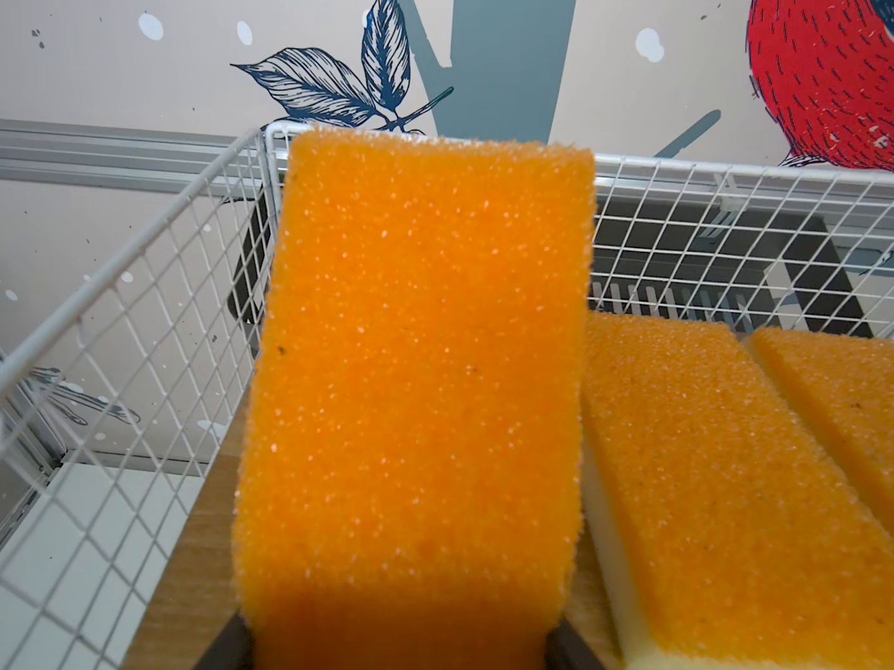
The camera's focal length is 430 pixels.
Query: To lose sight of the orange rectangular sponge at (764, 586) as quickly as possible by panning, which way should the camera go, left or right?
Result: left
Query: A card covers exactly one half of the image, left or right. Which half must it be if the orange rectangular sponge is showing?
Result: left
